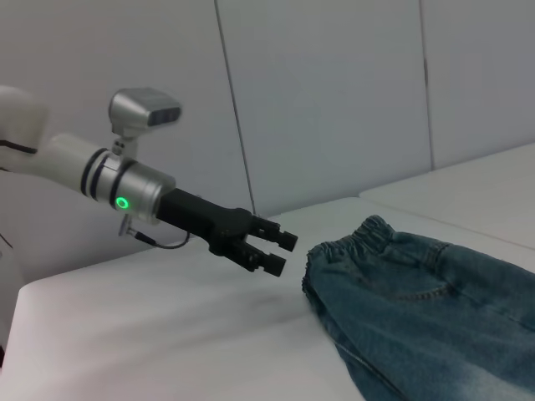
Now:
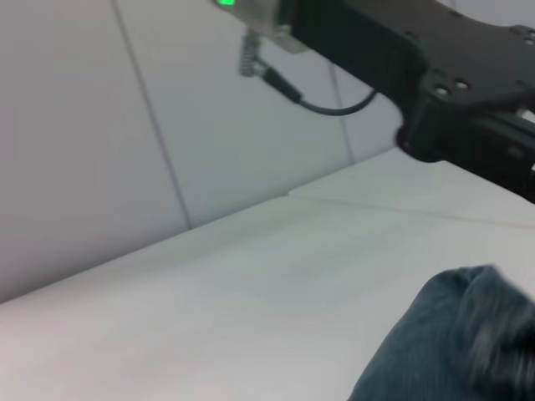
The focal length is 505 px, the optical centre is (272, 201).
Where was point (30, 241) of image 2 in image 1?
[101, 214]
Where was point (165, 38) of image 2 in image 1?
[250, 26]
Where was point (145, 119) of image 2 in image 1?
[221, 105]
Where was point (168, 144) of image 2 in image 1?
[241, 132]
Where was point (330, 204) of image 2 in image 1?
[400, 213]
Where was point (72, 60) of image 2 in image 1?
[157, 42]
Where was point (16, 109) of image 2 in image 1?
[100, 86]
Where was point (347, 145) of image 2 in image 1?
[426, 150]
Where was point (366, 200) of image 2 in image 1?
[440, 215]
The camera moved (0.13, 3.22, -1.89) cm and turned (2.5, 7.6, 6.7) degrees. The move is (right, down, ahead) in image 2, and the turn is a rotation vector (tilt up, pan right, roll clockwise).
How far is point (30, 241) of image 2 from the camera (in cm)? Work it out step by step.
In image 1: (101, 214)
Lens distortion: small
Without the rotation = (101, 214) rotated by (-2.5, -7.6, -6.7) degrees = (26, 263)
Shift in y = 263 - 241 = 22 px
Pixels from centre = 263 - 201 = 62 px
Depth = (focal length * move down - pixels from centre * move ahead) / shift = (505 * 3.22 - 62 * (-1.89)) / 22 = (1626.1 - (-117.18)) / 22 = 1743.28 / 22 = 79.2 cm
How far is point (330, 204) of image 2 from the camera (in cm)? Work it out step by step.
In image 1: (400, 213)
Lens distortion: small
Without the rotation = (400, 213) rotated by (-2.5, -7.6, -6.7) degrees = (333, 224)
Shift in y = 224 - 204 = 20 px
Pixels from centre = 224 - 201 = 23 px
Depth = (focal length * move down - pixels from centre * move ahead) / shift = (505 * 3.22 - 23 * (-1.89)) / 20 = (1626.1 - (-43.47)) / 20 = 1669.57 / 20 = 83.5 cm
